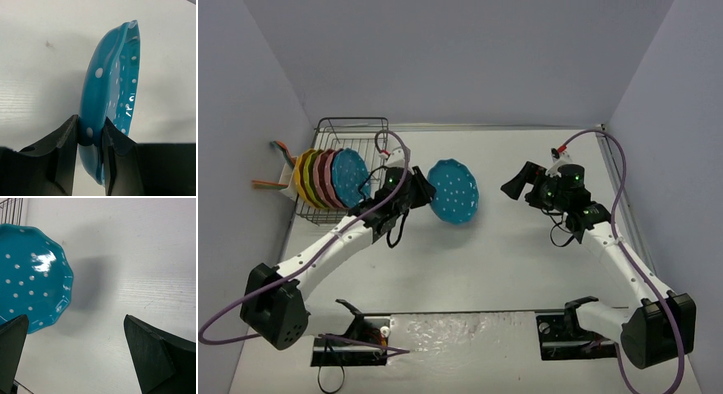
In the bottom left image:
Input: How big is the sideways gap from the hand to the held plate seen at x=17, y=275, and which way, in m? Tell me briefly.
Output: Probably 0.10 m left.
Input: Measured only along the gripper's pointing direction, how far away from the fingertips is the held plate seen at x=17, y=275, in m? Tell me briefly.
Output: Looks like 0.13 m.
